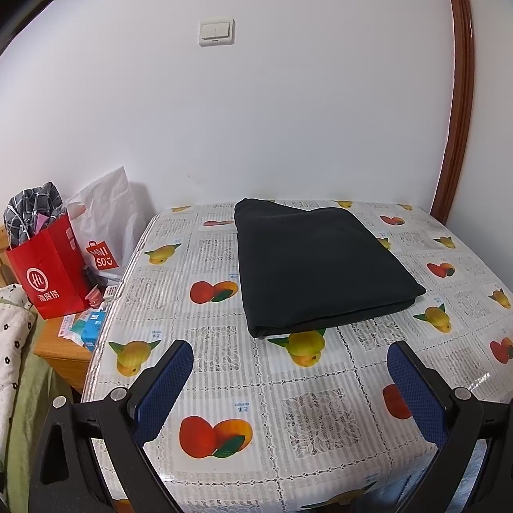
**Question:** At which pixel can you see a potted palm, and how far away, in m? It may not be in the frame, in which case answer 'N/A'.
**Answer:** N/A

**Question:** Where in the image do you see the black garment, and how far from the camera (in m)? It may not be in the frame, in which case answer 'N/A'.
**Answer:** column 318, row 268, 0.359 m

